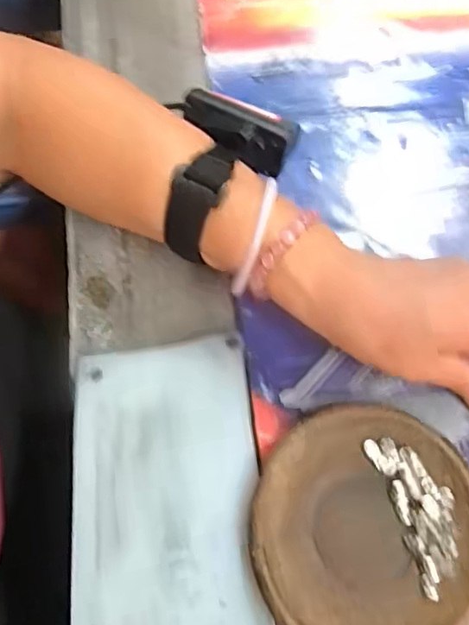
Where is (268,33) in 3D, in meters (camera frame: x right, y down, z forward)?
(0.026, -0.218, 0.429)

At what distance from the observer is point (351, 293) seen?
27.9 centimetres

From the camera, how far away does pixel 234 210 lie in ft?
0.955

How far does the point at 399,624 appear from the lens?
11.18 inches

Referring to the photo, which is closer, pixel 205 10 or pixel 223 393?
pixel 223 393

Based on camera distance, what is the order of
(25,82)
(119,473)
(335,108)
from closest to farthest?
(25,82) < (119,473) < (335,108)

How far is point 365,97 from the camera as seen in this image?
403 mm

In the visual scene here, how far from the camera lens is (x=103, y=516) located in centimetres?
30.8

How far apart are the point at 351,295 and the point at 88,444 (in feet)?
0.522

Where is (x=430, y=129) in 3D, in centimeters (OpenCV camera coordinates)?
(13.7, -12.9, 39.1)

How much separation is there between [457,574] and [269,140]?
0.782 feet

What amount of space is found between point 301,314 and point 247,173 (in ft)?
0.268

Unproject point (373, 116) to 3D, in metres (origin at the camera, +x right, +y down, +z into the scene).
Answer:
(0.098, -0.140, 0.396)

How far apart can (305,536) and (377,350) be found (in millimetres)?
97

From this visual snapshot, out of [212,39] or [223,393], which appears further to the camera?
[212,39]

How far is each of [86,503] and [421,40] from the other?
39.4 centimetres

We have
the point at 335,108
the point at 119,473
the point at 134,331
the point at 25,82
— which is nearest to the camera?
the point at 25,82

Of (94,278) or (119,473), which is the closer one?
(119,473)

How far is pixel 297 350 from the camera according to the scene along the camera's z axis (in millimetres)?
340

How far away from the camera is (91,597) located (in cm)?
29.3

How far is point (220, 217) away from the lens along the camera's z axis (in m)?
0.290

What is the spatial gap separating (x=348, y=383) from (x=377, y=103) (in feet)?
0.675

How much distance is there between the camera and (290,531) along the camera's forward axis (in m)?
0.297
